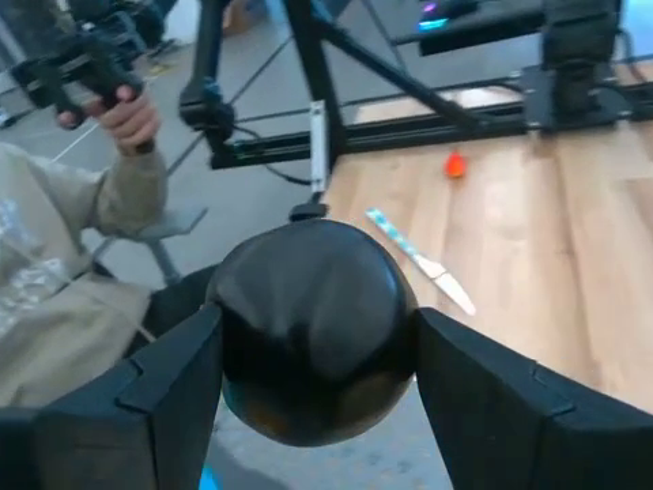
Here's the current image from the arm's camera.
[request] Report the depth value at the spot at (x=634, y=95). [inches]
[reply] 25.9 inches.
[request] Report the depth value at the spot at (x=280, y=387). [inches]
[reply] 3.7 inches.
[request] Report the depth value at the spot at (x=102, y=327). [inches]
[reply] 26.8 inches.
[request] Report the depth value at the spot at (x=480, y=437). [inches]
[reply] 3.0 inches.
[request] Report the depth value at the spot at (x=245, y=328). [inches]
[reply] 3.8 inches.
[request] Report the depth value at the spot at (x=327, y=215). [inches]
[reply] 26.8 inches.
